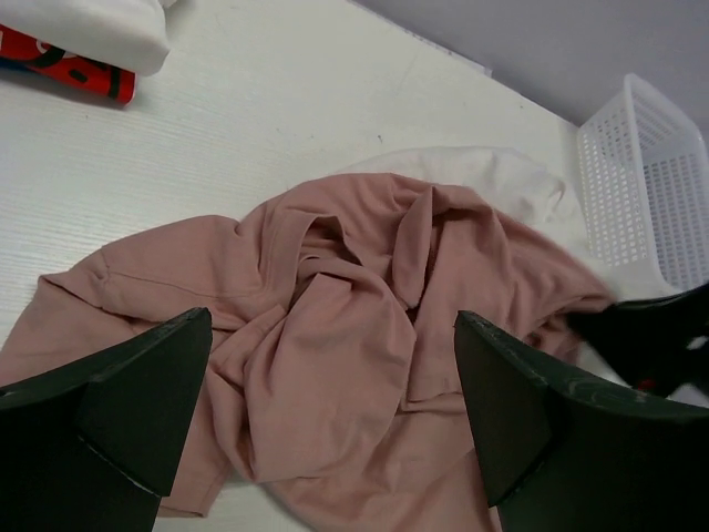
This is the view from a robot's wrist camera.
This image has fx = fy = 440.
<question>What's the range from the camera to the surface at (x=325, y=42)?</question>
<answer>18.9 inches</answer>
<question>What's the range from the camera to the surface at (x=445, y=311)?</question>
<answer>15.3 inches</answer>
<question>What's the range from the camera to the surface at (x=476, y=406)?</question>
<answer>4.8 inches</answer>
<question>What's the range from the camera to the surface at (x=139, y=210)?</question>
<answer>13.4 inches</answer>
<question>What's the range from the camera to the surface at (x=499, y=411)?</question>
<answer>4.1 inches</answer>
